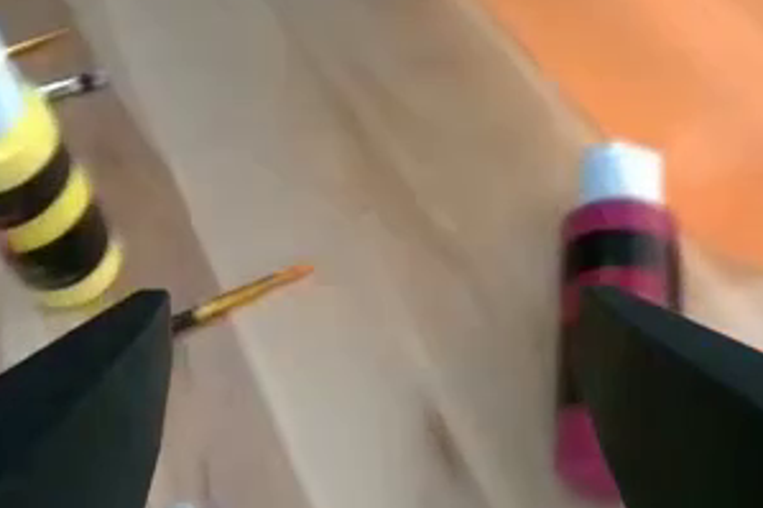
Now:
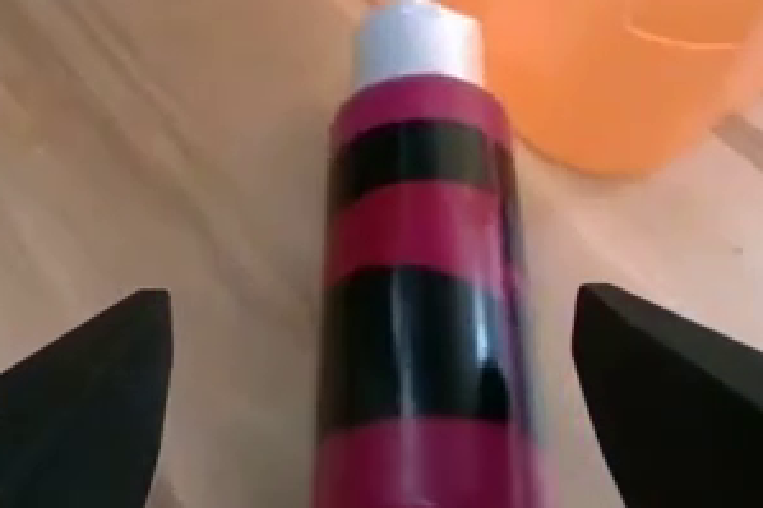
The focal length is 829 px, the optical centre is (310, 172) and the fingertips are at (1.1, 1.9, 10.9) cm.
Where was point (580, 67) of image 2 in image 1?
[732, 200]
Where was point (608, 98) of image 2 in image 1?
[750, 222]
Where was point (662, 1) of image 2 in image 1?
out of view
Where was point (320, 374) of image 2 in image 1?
[558, 372]
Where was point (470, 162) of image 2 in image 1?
[652, 257]
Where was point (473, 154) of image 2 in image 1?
[654, 252]
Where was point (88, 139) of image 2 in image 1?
[398, 211]
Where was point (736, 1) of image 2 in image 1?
out of view
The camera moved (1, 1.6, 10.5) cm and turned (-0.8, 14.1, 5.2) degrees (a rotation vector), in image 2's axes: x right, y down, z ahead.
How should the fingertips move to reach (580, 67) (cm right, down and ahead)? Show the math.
In image 1: (732, 200)
Lens distortion: small
With the camera's turn undone = (732, 200) rotated by (0.8, -14.1, -5.2) degrees = (500, 160)
Disparity in y = 160 - 67 = 93 px
Pixels from centre = 160 - 172 = -12 px
Depth = (focal length * move down - pixels from centre * move ahead) / disparity = (829 * 1.6 - (-12) * 10.5) / 93 = (1326.4 - (-126)) / 93 = 1452.4 / 93 = 15.6 cm
Right of the camera = (x - centre x) * depth / focal length = (580 - 310) * 15.6 / 829 = 5.1 cm
Down from the camera = (y - centre y) * depth / focal length = (67 - 172) * 15.6 / 829 = -2.0 cm
From the fingertips = (right, down, depth) - fingertips = (5.1, -2.0, 15.6) - (1.1, 1.9, 10.9) = (4.0, -3.9, 4.7) cm
Between the fingers? no
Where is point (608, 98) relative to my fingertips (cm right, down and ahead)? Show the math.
In image 1: (750, 222)
Lens distortion: small
With the camera's turn undone = (750, 222) rotated by (0.8, -14.1, -5.2) degrees = (516, 179)
Disparity in x = 516 - 608 = -92 px
Pixels from centre = 516 - 310 = 206 px
Depth = (focal length * move right - pixels from centre * move ahead) / disparity = (829 * 1 - 206 * 10.5) / (-92) = (829 - 2163) / (-92) = -1334 / (-92) = 14.5 cm
Right of the camera = (x - centre x) * depth / focal length = (608 - 310) * 14.5 / 829 = 5.2 cm
Down from the camera = (y - centre y) * depth / focal length = (98 - 172) * 14.5 / 829 = -1.3 cm
From the fingertips = (right, down, depth) - fingertips = (5.2, -1.3, 14.5) - (1.1, 1.9, 10.9) = (4.1, -3.2, 3.6) cm
Between the fingers? no
